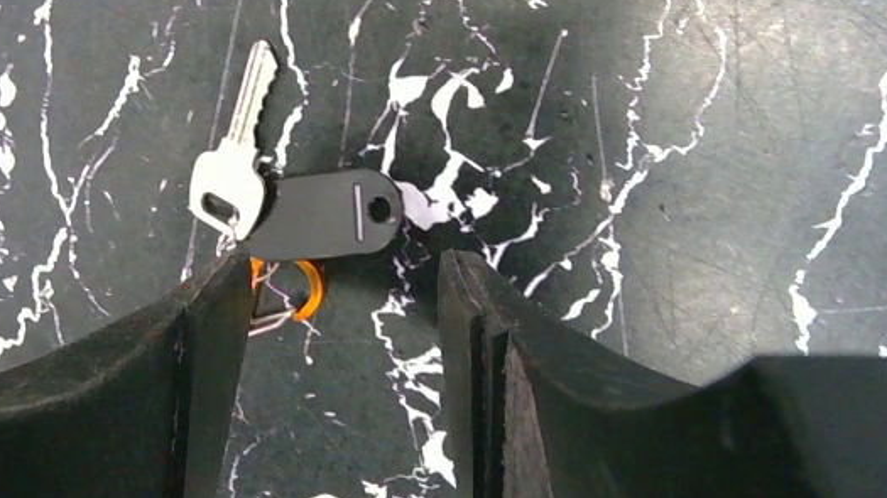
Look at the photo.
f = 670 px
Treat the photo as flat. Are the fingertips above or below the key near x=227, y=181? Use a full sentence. In the photo, the fingertips are below the key near x=227, y=181.
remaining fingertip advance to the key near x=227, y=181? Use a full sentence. Along the gripper's pointing direction, the key near x=227, y=181 lies ahead of the fingertips by 35 mm.
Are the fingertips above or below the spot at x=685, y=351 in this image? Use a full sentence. In the image, the fingertips are above the spot at x=685, y=351.
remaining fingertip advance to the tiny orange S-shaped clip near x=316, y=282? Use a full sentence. Along the gripper's pointing direction, the tiny orange S-shaped clip near x=316, y=282 lies ahead of the fingertips by 13 mm.
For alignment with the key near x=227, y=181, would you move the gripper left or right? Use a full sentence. The lateral correction needed for the key near x=227, y=181 is to the left.
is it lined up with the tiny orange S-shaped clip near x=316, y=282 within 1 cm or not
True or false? False.
